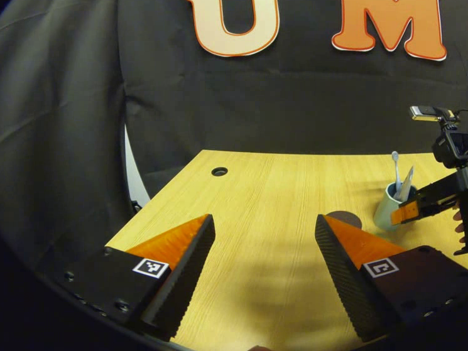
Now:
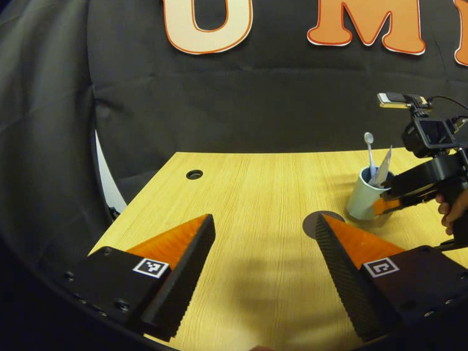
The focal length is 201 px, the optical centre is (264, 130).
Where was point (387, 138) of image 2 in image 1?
[411, 145]
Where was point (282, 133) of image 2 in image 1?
[307, 135]
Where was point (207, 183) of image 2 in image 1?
[231, 180]
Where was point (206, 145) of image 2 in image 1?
[233, 144]
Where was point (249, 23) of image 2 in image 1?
[275, 28]
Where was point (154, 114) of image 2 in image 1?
[183, 113]
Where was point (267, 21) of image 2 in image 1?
[293, 26]
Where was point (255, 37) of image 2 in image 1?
[282, 41]
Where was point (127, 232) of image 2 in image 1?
[148, 226]
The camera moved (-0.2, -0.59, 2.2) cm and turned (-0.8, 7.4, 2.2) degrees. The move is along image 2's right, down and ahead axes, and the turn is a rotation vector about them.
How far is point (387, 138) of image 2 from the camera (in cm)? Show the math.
Match in image 1: (411, 145)
Lens distortion: too large to triangulate
Depth: about 65.3 cm
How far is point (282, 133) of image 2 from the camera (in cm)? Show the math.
Match in image 1: (307, 135)
Lens distortion: small
With the camera's turn undone = (307, 135) rotated by (0.8, -7.4, -2.2) degrees = (281, 131)
Disparity in y = 131 - 133 = -2 px, too small to triangulate
Depth: about 68.8 cm
